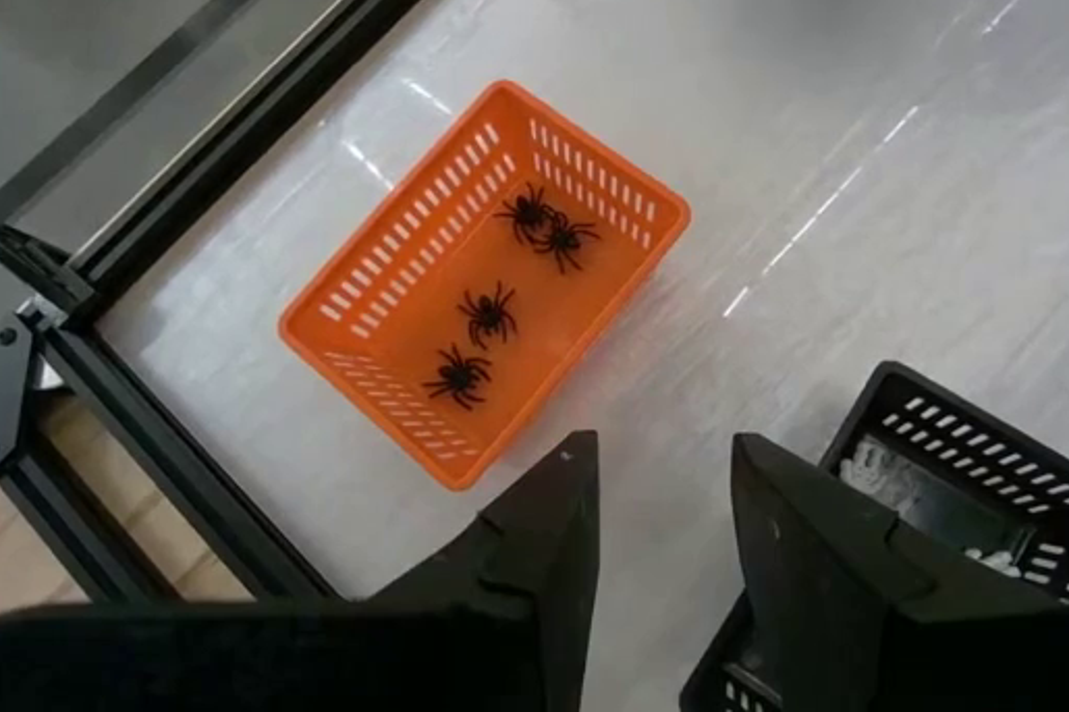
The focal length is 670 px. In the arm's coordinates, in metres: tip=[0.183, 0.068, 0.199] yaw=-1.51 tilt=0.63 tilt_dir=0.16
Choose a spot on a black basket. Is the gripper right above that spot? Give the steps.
Black basket: at (1011, 501)
Going straight down, the gripper lands at: (664, 507)
Gap right in the picture: about 0.148 m
Gap up in the picture: about 0.000 m
Picture right, in the arm's axes = (cos(yaw), sin(yaw)) = (cos(-1.51), sin(-1.51)) = (0.061, -0.998)
Picture up, in the arm's axes = (-sin(yaw), cos(yaw)) = (0.998, 0.061)
Move = gap right * picture right + gap up * picture up = 0.148 * (0.061, -0.998) + 0.000 * (0.998, 0.061) = (0.009, -0.148) m
Target = tip + move = (0.183, 0.068) + (0.009, -0.148) = (0.192, -0.080) m
Distance to move = sqrt(0.009^2 + (-0.148)^2) = 0.148 m
Lined up (within 0.02 m)? 0.148 >= 0.02, so no
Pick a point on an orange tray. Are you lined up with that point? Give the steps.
Orange tray: at (372, 320)
Going straight down, the gripper lands at: (664, 507)
Gap right in the picture: about -0.138 m
Gap up in the picture: about 0.088 m
Picture right, in the arm's axes = (cos(yaw), sin(yaw)) = (cos(-1.51), sin(-1.51)) = (0.061, -0.998)
Picture up, in the arm's axes = (-sin(yaw), cos(yaw)) = (0.998, 0.061)
Move = gap right * picture right + gap up * picture up = -0.138 * (0.061, -0.998) + 0.088 * (0.998, 0.061) = (0.079, 0.143) m
Target = tip + move = (0.183, 0.068) + (0.079, 0.143) = (0.262, 0.211) m
Distance to move = sqrt(0.079^2 + 0.143^2) = 0.163 m
Lined up (within 0.02 m)? 0.163 >= 0.02, so no
